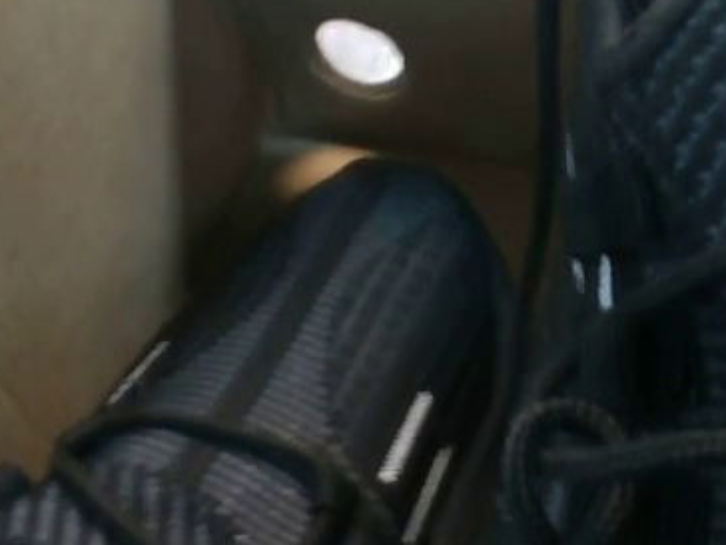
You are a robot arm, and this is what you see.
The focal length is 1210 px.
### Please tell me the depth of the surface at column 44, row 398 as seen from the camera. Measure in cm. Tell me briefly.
The surface at column 44, row 398 lies at roughly 26.1 cm from the camera.

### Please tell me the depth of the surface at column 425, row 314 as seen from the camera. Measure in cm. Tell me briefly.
The surface at column 425, row 314 lies at roughly 26.5 cm from the camera.

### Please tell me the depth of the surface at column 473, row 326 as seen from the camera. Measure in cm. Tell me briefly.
The surface at column 473, row 326 lies at roughly 27.4 cm from the camera.

